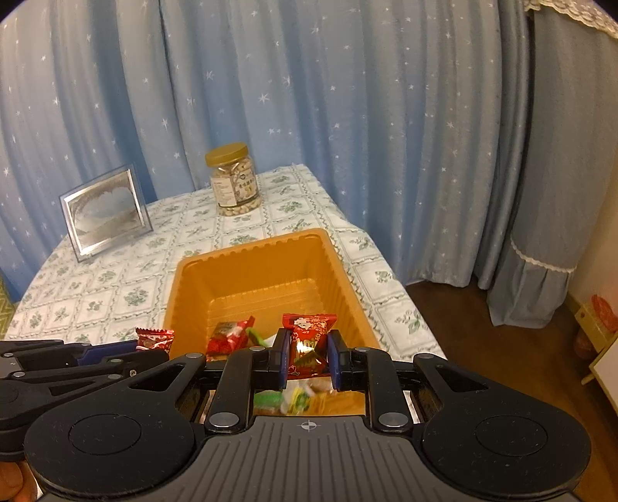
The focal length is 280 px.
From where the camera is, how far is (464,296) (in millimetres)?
1301

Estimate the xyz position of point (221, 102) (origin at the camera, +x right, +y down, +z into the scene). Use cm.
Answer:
(-25.2, -48.1, 72.2)

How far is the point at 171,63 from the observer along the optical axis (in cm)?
57.0

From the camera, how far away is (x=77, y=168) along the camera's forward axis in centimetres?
66.0

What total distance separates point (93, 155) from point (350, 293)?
2.883 ft

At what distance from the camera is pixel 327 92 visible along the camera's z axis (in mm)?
768

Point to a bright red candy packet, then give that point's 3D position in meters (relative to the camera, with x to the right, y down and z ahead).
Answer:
(308, 344), at (0.000, 0.037, 0.138)

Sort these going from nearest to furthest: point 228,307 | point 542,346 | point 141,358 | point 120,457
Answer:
point 120,457 < point 141,358 < point 228,307 < point 542,346

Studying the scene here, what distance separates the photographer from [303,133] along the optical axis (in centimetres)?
79.3

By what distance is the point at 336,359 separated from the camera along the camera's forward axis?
10.2cm

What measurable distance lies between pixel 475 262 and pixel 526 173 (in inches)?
21.09

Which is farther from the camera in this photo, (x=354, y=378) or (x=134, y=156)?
(x=134, y=156)

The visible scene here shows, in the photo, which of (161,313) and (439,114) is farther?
(439,114)

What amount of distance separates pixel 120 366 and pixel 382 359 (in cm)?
13.1

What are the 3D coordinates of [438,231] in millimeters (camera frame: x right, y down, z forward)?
(588, -162, 1209)

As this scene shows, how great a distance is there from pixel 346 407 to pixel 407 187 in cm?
84.6

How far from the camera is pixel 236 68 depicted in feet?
2.157

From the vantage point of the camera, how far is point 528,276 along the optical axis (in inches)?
36.75
